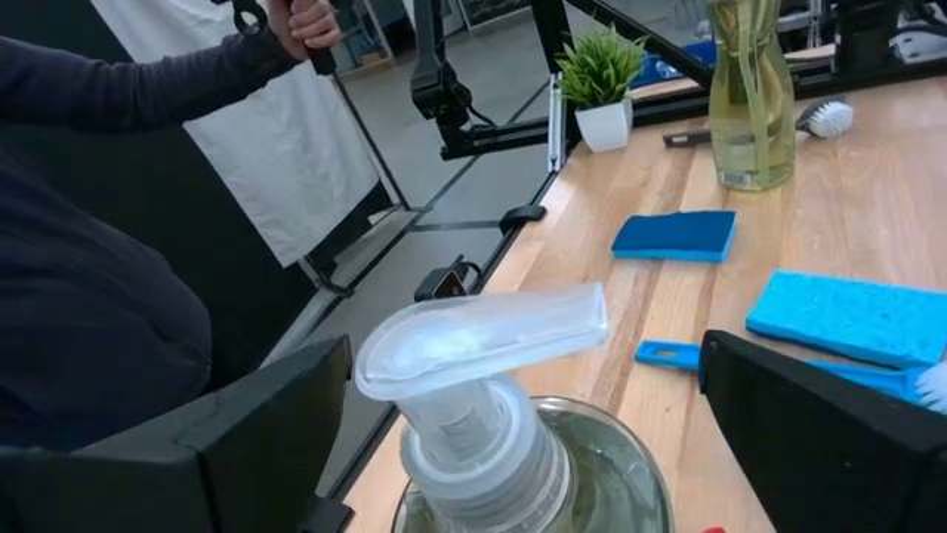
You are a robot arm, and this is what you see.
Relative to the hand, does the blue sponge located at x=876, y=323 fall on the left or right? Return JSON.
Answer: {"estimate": "right"}
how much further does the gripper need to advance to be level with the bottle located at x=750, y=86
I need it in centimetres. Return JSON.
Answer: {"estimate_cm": 37.3}
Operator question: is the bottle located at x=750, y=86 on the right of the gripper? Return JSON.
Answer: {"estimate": true}
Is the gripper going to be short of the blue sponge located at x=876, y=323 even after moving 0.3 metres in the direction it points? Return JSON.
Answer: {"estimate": false}
